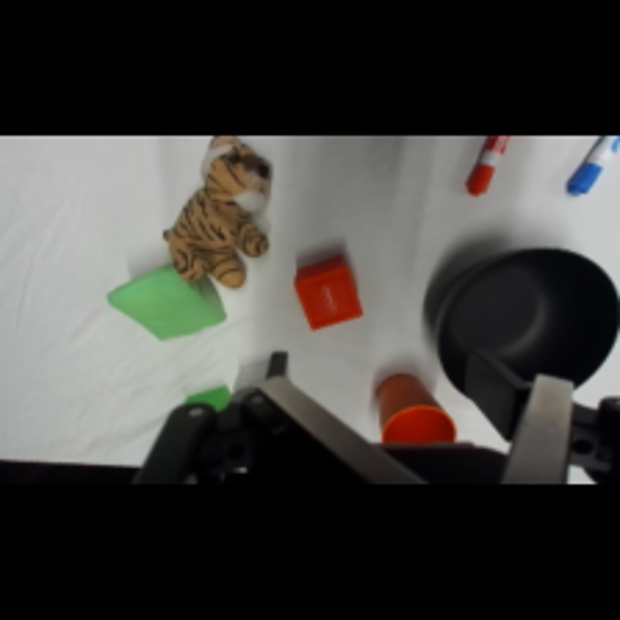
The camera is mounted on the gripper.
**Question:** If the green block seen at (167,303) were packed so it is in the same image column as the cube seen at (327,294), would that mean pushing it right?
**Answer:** Yes

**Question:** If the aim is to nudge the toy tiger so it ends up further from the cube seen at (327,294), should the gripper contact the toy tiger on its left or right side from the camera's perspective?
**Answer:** Right

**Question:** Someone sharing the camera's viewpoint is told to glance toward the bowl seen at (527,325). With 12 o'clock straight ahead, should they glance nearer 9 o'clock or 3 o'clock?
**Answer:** 3 o'clock

